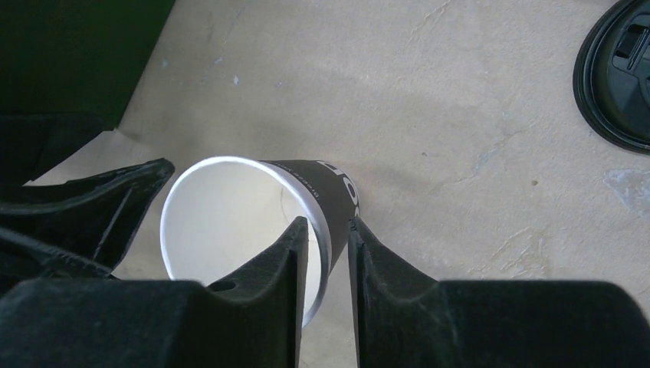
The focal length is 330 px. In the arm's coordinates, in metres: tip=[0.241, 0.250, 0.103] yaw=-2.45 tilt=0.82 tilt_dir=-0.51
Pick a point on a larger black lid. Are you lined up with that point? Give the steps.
Larger black lid: at (612, 63)
Where the gripper would land if lowered straight down: (327, 223)
Error right in the image ≈ 0.124 m
Error up in the image ≈ 0.076 m
Image right, in the arm's axes = (cos(yaw), sin(yaw)) = (cos(-2.45), sin(-2.45)) = (-0.770, -0.638)
Image up, in the arm's axes = (-sin(yaw), cos(yaw)) = (0.638, -0.770)
Move = error right × image right + error up × image up = 0.124 × (-0.770, -0.638) + 0.076 × (0.638, -0.770) = (-0.047, -0.138) m
Goal = tip + move = (0.241, 0.250) + (-0.047, -0.138) = (0.194, 0.112) m
Distance to move = √((-0.047)² + (-0.138)²) = 0.146 m
Lined up (within 0.02 m)? 0.146 ≥ 0.02, so no
